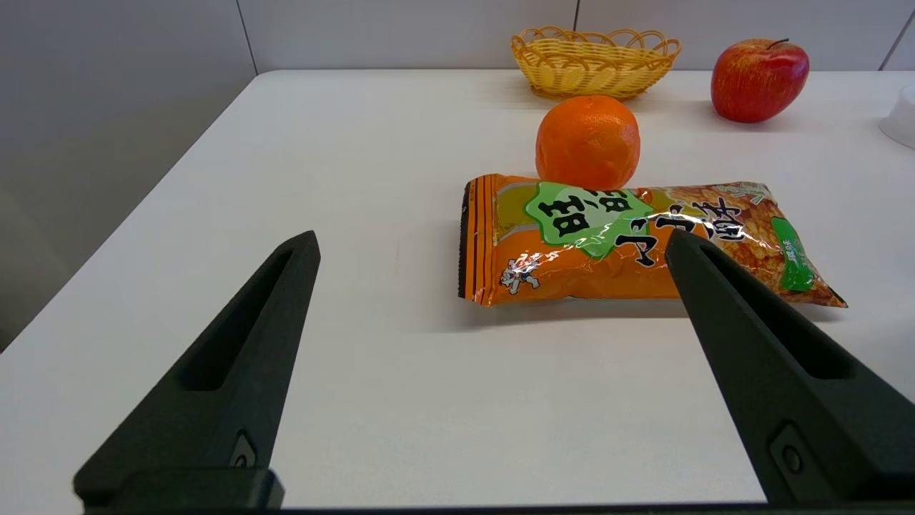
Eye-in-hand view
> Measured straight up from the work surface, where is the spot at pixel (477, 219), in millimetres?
Relative to the work surface, the height of the spot at pixel (477, 219) is 30 mm.
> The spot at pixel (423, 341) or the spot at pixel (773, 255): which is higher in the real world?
The one that's higher is the spot at pixel (773, 255).
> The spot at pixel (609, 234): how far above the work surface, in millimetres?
Relative to the work surface, the height of the spot at pixel (609, 234) is 45 mm.
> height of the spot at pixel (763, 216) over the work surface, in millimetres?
Measured up from the work surface, the spot at pixel (763, 216) is at 45 mm.
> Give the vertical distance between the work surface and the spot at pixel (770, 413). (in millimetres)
The spot at pixel (770, 413) is 130 mm above the work surface.
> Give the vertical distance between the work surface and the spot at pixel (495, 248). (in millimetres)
Measured up from the work surface, the spot at pixel (495, 248) is at 30 mm.
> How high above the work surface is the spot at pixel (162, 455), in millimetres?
Relative to the work surface, the height of the spot at pixel (162, 455) is 141 mm.
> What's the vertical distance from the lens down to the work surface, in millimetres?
The lens's height over the work surface is 201 mm.
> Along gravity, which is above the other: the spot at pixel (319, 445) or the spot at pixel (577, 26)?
Of the spot at pixel (319, 445) and the spot at pixel (577, 26), the spot at pixel (577, 26) is higher.
